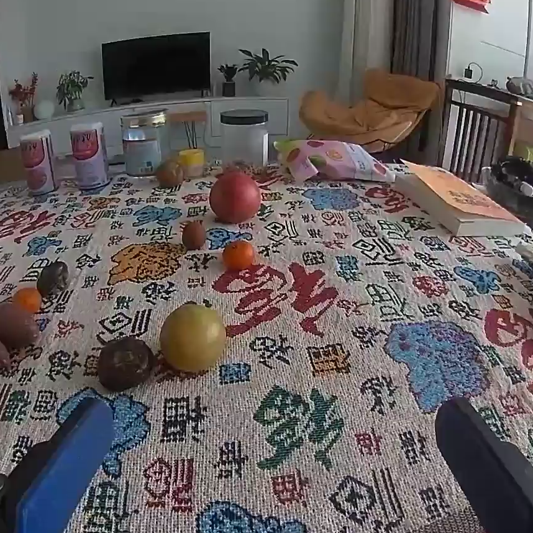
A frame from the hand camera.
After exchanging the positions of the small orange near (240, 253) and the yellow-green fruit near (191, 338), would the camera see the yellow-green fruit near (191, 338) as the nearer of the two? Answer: no
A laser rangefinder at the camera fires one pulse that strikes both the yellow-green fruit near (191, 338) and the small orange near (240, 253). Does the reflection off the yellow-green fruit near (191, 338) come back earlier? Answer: yes
